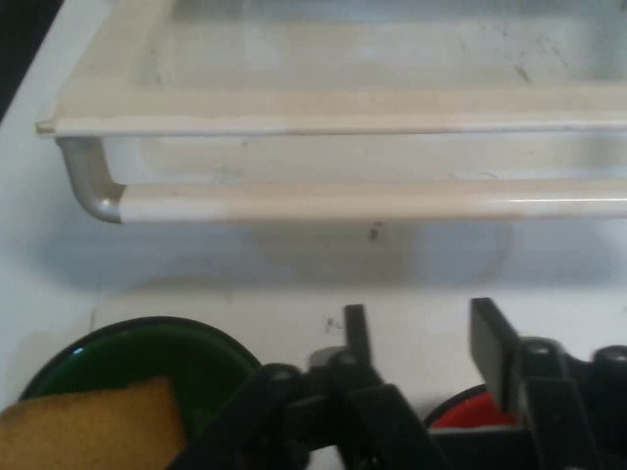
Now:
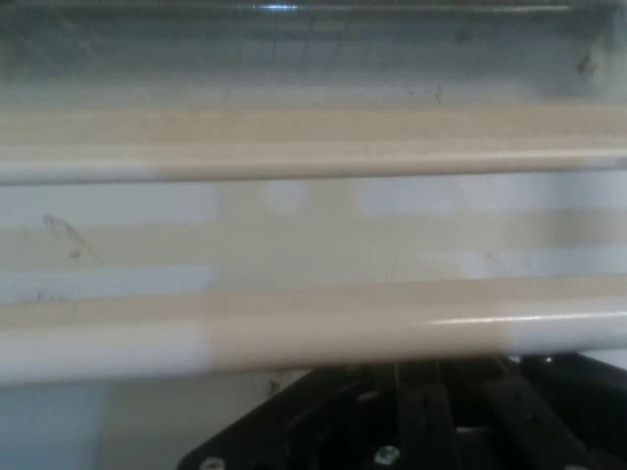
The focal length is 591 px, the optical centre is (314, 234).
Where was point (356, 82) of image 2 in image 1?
[441, 16]
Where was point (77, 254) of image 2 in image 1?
[245, 143]
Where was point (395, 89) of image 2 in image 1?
[472, 22]
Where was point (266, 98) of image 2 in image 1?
[373, 29]
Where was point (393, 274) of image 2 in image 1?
[459, 164]
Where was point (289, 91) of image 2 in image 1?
[390, 24]
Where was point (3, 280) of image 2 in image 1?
[199, 159]
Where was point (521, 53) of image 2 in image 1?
out of view
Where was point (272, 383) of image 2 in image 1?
[373, 232]
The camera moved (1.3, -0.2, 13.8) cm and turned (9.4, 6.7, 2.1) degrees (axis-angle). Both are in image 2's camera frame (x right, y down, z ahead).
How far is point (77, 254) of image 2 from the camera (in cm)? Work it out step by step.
Match in image 1: (245, 143)
Lens distortion: small
Without the rotation = (245, 143) rotated by (-9.4, -6.7, -2.1) degrees = (173, 244)
Parallax in x = 173 - 77 = 96 px
Pixels from centre = 173 - 314 = -141 px
Depth = (focal length * move right - pixels from centre * move ahead) / parallax = (591 * 1.3 - (-141) * 13.8) / 96 = (768.3 - (-1945.8)) / 96 = 2714.1 / 96 = 28.3 cm
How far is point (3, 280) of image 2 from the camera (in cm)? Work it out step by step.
Match in image 1: (199, 159)
Lens distortion: small
Without the rotation = (199, 159) rotated by (-9.4, -6.7, -2.1) degrees = (125, 261)
Parallax in x = 125 - 3 = 122 px
Pixels from centre = 125 - 314 = -189 px
Depth = (focal length * move right - pixels from centre * move ahead) / parallax = (591 * 1.3 - (-189) * 13.8) / 122 = (768.3 - (-2608.2)) / 122 = 3376.5 / 122 = 27.7 cm
